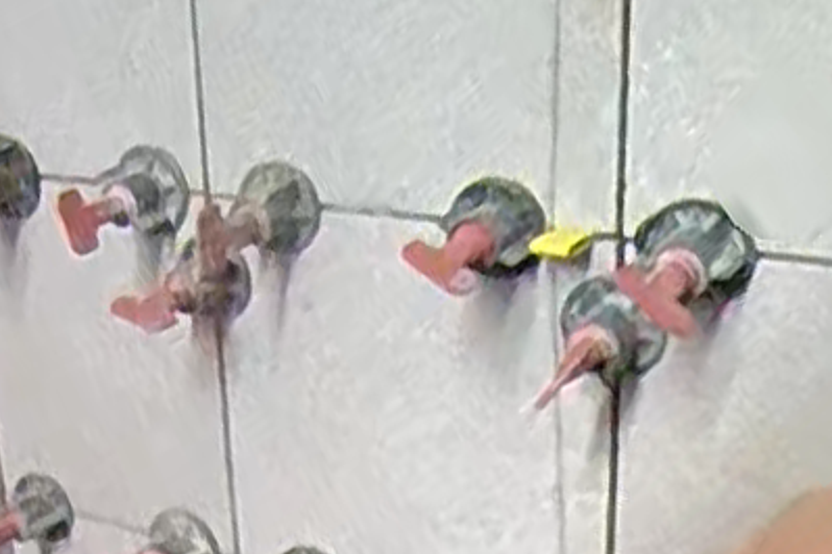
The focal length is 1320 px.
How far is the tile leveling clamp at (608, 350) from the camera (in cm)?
38.8
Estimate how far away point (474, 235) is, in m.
0.382
